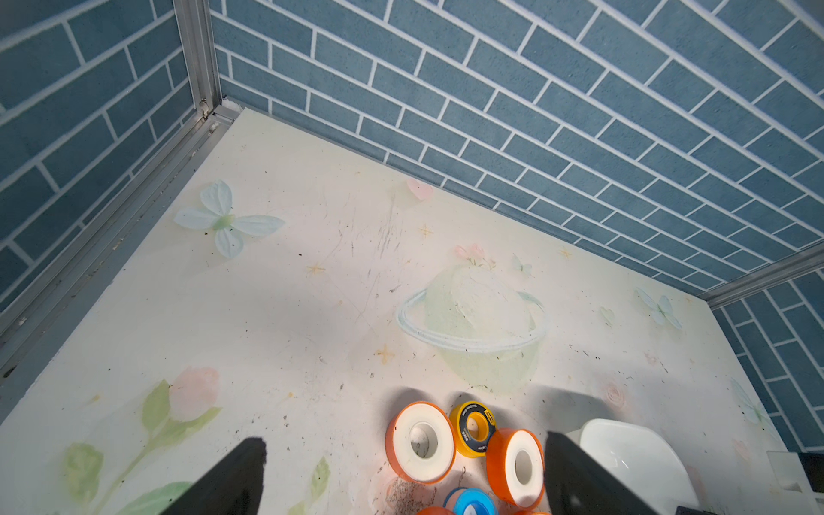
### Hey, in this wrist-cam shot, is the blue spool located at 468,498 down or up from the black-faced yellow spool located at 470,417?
Down

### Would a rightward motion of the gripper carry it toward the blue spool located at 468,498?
Yes

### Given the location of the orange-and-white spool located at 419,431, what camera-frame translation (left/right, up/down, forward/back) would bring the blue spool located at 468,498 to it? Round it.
Left by 2 in, up by 2 in and forward by 1 in

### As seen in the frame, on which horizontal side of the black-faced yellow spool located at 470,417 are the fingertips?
Left

